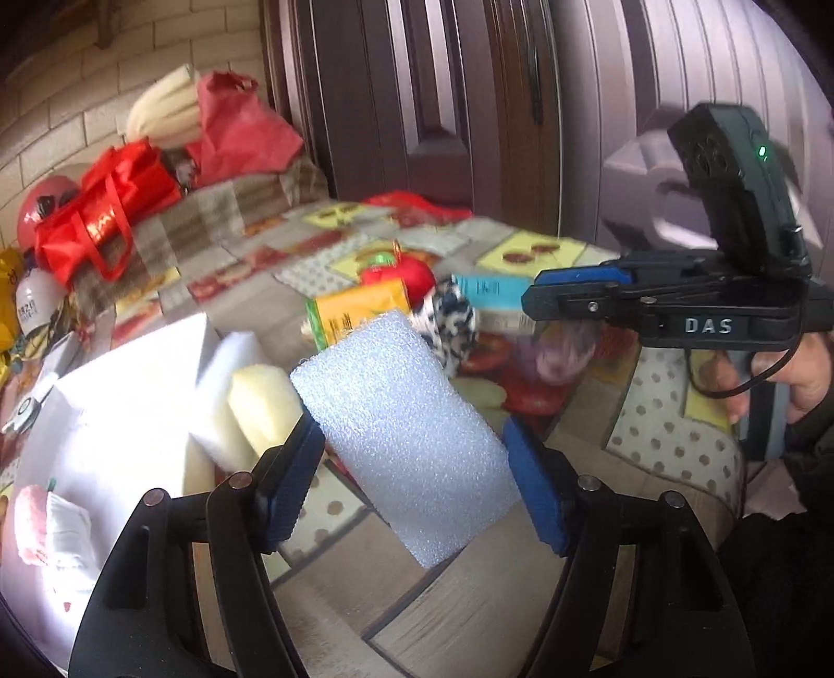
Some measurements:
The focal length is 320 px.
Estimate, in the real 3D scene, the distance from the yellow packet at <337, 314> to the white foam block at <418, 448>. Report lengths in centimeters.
14.2 cm
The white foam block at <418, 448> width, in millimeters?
47 mm
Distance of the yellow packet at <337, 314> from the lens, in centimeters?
22.3 cm
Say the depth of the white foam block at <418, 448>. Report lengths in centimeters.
10.4 cm
